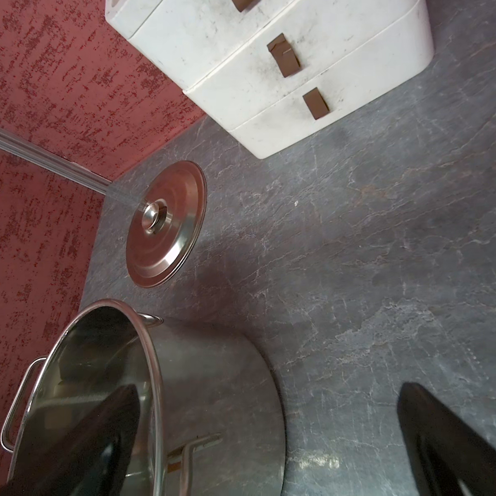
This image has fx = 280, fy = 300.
left or right to line up w/ the steel pot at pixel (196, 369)? Answer in a sentence. That's left.
Estimate how much forward motion is left before the fingertips come level with the steel pot. Use cm. A rough figure will do. Answer in a sentence. That'd be 10cm.
